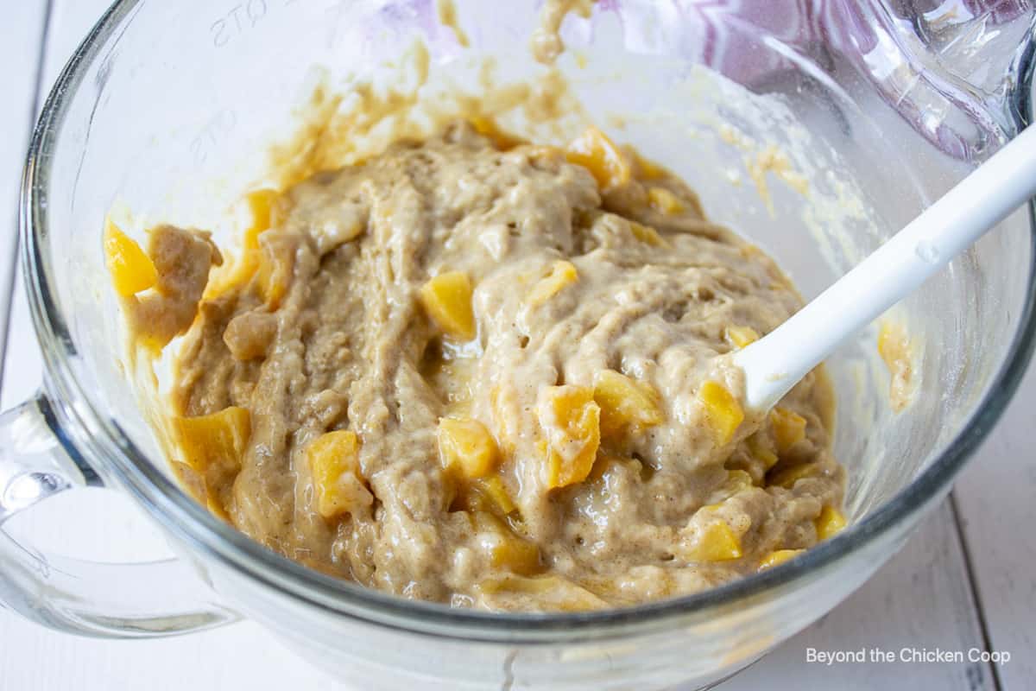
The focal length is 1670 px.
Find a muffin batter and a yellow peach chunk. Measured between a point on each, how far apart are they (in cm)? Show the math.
Muffin batter: at (490, 376), depth ≈ 36.3 cm
Yellow peach chunk: at (569, 433), depth ≈ 33.8 cm
Gap across the image ≈ 2.0 cm
Depth gap = 36.3 − 33.8 = 2.5 cm
Straight-line distance = √(gap across the image² + depth gap²) = √(2.0² + 2.5²) = 3.2 cm
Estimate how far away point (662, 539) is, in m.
0.340
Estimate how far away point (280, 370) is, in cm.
36.9
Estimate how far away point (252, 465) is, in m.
0.356
